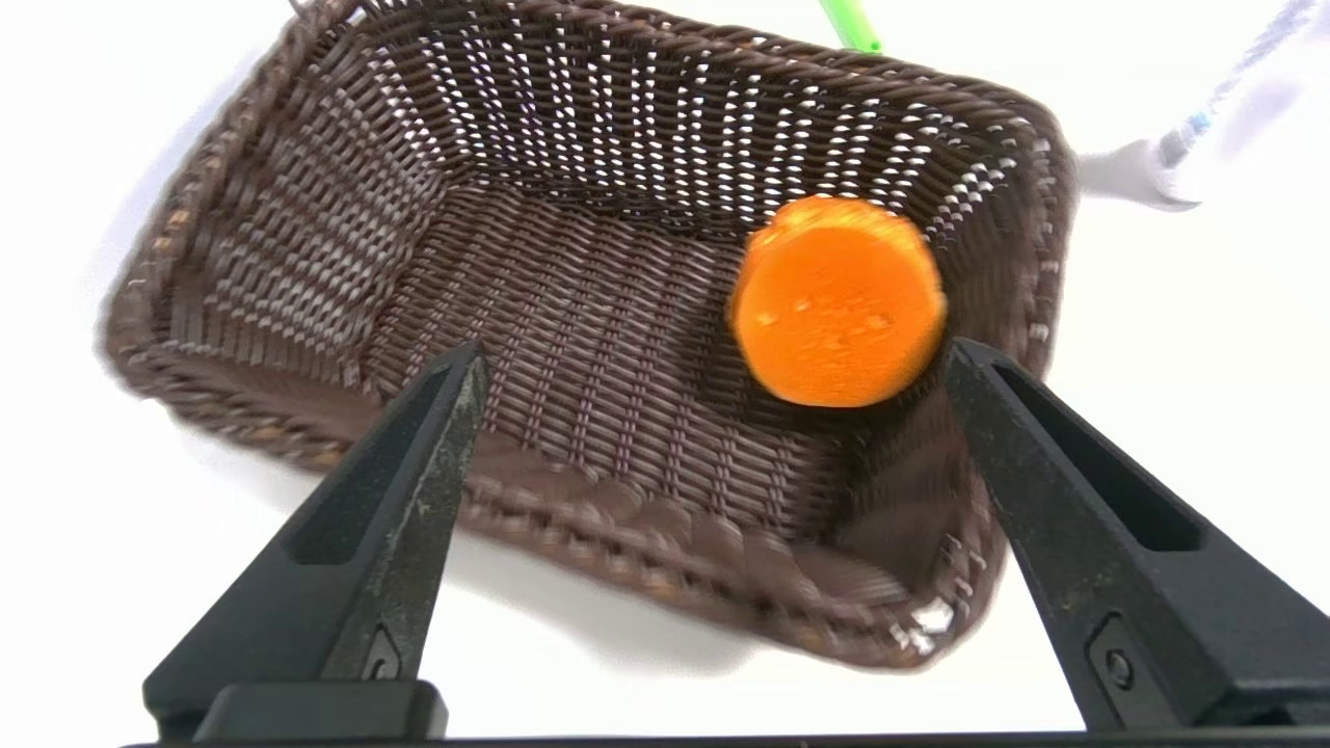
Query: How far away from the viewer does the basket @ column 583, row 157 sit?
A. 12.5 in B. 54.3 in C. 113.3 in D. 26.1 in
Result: A. 12.5 in
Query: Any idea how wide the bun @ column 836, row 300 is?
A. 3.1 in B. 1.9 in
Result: A. 3.1 in
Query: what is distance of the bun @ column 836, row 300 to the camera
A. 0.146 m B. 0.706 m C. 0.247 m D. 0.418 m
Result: C. 0.247 m
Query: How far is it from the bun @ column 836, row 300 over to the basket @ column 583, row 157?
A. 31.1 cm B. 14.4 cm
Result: B. 14.4 cm
